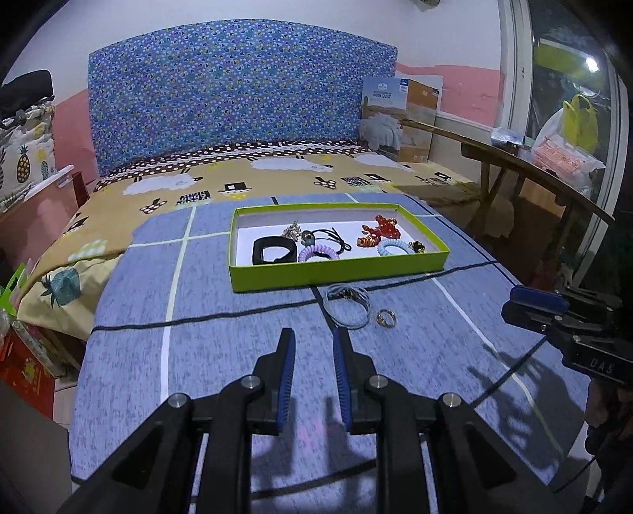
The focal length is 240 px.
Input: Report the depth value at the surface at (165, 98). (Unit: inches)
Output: 34.6 in
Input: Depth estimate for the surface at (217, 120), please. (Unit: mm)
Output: 1093 mm
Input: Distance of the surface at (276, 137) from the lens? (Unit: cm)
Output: 129.4 cm
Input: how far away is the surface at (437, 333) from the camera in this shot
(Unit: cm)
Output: 22.1 cm
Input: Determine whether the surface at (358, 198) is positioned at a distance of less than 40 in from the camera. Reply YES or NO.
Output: YES
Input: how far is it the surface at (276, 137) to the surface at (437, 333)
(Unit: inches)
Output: 56.2 in
